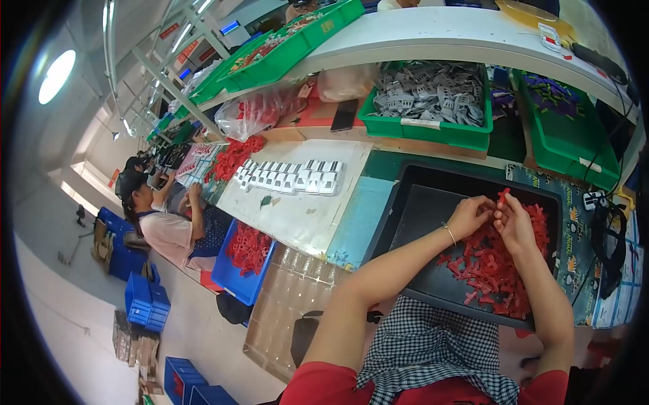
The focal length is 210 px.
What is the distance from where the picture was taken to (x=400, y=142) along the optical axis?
63.5 cm

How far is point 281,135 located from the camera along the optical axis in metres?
0.936

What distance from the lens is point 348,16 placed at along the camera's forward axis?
50.3 cm

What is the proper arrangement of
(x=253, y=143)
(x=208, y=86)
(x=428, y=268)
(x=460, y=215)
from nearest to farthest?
(x=460, y=215), (x=428, y=268), (x=208, y=86), (x=253, y=143)

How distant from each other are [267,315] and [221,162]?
2.677ft

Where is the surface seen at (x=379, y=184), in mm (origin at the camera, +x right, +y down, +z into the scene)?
(135, -40, 603)

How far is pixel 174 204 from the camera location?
1545mm

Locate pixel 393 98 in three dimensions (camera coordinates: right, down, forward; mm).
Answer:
(164, -274, 511)

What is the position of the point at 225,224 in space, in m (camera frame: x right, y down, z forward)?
(-0.666, 0.160, 1.157)

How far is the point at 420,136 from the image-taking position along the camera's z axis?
0.493 m

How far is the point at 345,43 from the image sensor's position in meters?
0.402

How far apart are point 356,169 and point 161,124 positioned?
7.143 ft

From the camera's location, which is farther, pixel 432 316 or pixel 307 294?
pixel 307 294

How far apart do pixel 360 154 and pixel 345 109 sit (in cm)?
17.8

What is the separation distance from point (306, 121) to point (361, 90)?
0.810ft

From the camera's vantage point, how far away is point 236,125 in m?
0.788

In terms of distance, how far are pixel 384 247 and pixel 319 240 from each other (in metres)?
0.193

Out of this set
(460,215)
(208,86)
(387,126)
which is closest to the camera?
(460,215)

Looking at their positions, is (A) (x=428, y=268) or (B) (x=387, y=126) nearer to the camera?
(A) (x=428, y=268)

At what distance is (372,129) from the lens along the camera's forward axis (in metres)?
0.555

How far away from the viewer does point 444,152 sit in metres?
0.564

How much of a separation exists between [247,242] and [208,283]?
19.30 inches

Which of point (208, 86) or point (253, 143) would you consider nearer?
point (208, 86)
